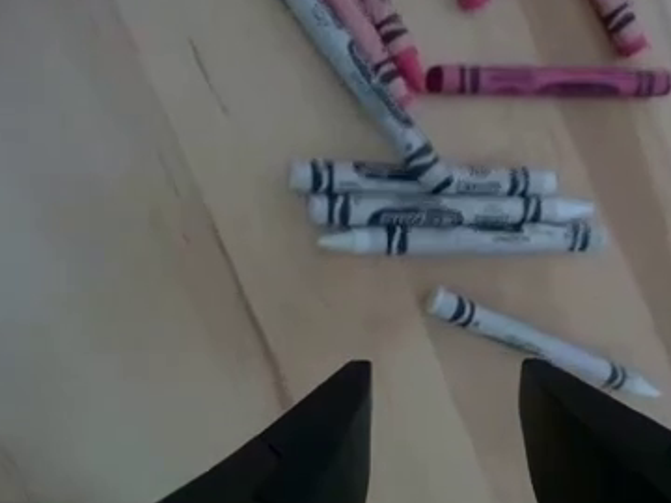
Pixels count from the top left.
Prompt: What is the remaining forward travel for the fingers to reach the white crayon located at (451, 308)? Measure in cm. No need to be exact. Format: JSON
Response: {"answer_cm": 7}

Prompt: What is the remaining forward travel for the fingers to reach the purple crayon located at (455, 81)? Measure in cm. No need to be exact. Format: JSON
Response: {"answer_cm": 9}

